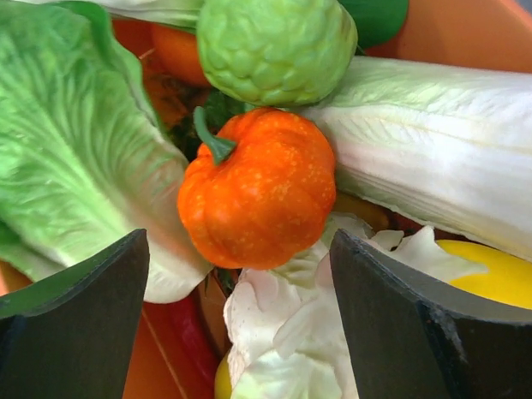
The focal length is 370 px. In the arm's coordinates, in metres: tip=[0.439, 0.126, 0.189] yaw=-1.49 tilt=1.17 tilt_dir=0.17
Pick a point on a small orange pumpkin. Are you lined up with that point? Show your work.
Small orange pumpkin: at (260, 198)
Going straight down, the gripper lands at: (243, 239)
Error right in the image ≈ 0.009 m
Error up in the image ≈ 0.014 m
Image right, in the arm's axes = (cos(yaw), sin(yaw)) = (cos(-1.49), sin(-1.49)) = (0.081, -0.997)
Image up, in the arm's axes = (-sin(yaw), cos(yaw)) = (0.997, 0.081)
Move = error right · image right + error up · image up = 0.009 · (0.081, -0.997) + 0.014 · (0.997, 0.081) = (0.015, -0.008) m
New position = tip + move = (0.439, 0.126) + (0.015, -0.008) = (0.454, 0.118) m
Length of the move = √(0.015² + (-0.008)²) = 0.017 m
Lined up (within 0.02 m)? 0.017 < 0.02, so yes
